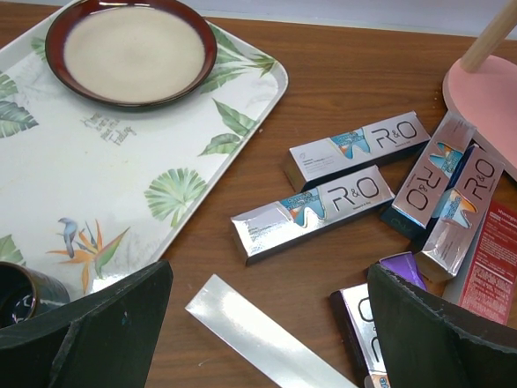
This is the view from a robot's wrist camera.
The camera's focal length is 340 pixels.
The left/right displacement of the toothpastes located at (321, 209) relative to the tool tip is 1.8 inches right.
The lateral correction needed for the plate located at (130, 51) is to the left.
Measured along the approach axis, the fingertips are short of the toothpastes located at (321, 209) by 6.8 inches.
To line up with the red box located at (492, 260), the gripper must shift right.
Distance from the claw tips to the tray located at (114, 185) is estimated at 11.8 inches.
